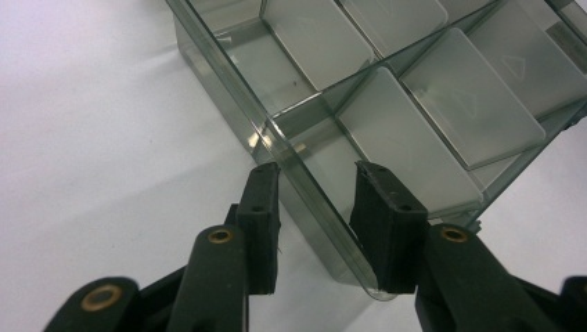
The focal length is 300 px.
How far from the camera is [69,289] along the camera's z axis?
3.89 inches

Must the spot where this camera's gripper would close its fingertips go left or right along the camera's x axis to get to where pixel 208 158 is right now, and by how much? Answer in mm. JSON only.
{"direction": "left", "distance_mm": 46}

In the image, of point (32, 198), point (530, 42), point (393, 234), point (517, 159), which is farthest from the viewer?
point (530, 42)

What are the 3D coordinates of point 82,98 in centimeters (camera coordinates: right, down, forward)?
(-8.5, -2.7, 12.0)

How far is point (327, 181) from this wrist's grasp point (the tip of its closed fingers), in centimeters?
2.4

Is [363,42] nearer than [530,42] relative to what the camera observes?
Yes

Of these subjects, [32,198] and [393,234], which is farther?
[32,198]

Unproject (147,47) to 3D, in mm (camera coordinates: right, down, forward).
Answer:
(-66, -53, 135)

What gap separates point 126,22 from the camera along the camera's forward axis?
0.136 meters

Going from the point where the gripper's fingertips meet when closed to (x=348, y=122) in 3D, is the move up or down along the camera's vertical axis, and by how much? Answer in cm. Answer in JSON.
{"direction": "up", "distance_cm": 2.7}

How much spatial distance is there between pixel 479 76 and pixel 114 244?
162mm

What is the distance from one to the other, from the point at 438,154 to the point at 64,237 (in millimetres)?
135

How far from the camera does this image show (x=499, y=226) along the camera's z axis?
15.5 cm

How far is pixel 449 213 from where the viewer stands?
11.2 centimetres

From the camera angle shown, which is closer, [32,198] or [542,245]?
[32,198]

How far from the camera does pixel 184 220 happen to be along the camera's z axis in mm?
115

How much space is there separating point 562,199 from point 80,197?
0.801ft

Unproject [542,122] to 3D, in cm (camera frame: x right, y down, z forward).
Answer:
(13.0, -2.2, 15.5)

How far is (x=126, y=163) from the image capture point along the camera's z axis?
11.6cm

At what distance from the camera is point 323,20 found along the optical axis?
121 mm

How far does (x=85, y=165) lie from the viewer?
112mm

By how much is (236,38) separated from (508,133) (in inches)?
5.23

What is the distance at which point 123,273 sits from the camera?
10.4 centimetres

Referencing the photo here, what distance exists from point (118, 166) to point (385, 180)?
9.9 cm

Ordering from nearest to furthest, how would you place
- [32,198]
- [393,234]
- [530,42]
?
[393,234]
[32,198]
[530,42]

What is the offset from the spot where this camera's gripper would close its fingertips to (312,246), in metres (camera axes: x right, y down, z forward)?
(-0.002, 0.027, 0.012)

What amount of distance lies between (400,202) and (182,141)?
0.092 meters
